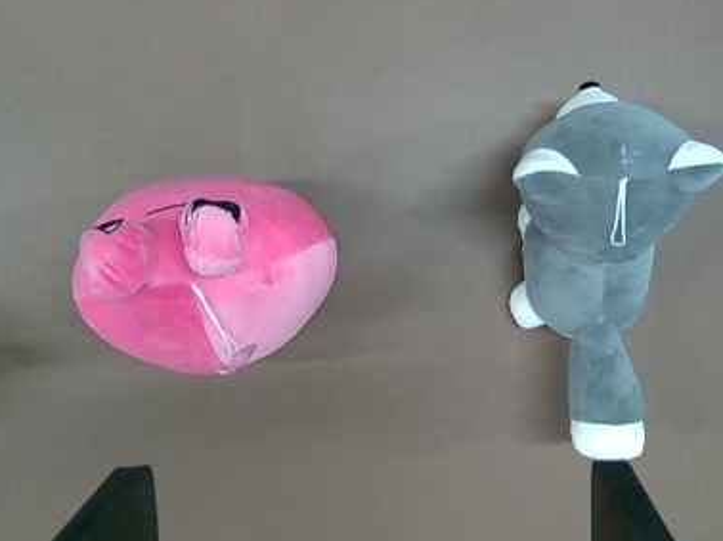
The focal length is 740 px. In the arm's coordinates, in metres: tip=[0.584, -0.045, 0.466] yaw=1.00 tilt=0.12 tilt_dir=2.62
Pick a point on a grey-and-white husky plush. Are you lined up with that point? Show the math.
Grey-and-white husky plush: pixel (607, 176)
Spot straight below the gripper: (409, 278)
Gap right in the image ~ 0.131 m
Gap up in the image ~ 0.078 m
Image right, in the arm's axes = (cos(yaw), sin(yaw)) = (cos(1.00), sin(1.00)) = (0.540, 0.841)
Image up, in the arm's axes = (-sin(yaw), cos(yaw)) = (-0.841, 0.540)
Move = gap right * image right + gap up * image up = 0.131 * (0.540, 0.841) + 0.078 * (-0.841, 0.540) = (0.005, 0.152) m
Target = tip + move = (0.584, -0.045) + (0.005, 0.152) = (0.589, 0.107) m
Distance to move = sqrt(0.005**2 + 0.152**2) = 0.152 m
Lined up (within 0.02 m)? 0.152 >= 0.02, so no
